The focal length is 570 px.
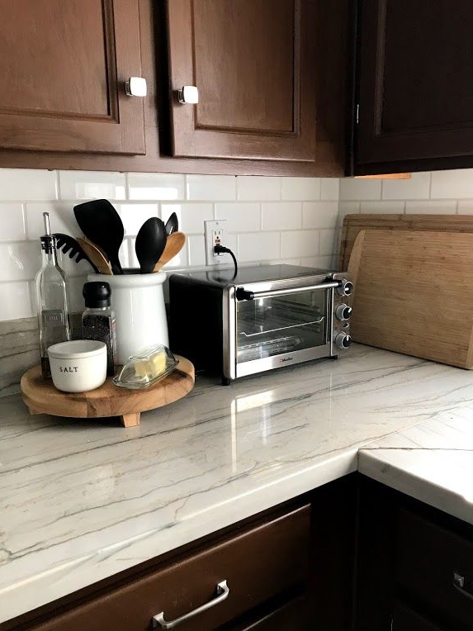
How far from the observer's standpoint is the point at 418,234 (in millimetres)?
1509

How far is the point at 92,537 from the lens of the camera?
74 cm

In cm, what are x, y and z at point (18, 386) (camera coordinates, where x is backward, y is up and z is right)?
(-130, -16, -50)

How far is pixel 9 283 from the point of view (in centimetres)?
126

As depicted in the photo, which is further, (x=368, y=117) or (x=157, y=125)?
(x=368, y=117)

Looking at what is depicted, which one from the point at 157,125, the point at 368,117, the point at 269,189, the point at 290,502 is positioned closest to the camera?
the point at 290,502

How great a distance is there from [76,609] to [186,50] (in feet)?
3.23

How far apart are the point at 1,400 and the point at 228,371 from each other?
1.67ft

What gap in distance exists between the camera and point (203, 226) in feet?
5.04

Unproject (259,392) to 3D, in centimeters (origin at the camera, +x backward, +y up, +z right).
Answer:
(-129, -18, 5)

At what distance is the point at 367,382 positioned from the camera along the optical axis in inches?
52.5

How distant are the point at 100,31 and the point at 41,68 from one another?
13cm

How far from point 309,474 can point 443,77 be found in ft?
2.84

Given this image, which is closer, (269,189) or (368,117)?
(368,117)

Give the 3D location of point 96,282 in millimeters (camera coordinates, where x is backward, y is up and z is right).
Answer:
(-1160, 66, -285)

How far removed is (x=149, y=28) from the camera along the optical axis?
1.09 metres

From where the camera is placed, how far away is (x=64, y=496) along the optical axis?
0.84 meters

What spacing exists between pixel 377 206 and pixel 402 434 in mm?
862

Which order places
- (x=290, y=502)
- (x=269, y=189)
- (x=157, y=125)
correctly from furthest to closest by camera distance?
(x=269, y=189) → (x=157, y=125) → (x=290, y=502)

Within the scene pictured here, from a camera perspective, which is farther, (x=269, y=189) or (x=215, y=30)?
(x=269, y=189)

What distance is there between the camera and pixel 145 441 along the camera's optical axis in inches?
40.6

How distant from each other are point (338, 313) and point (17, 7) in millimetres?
946

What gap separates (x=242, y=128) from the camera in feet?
4.03
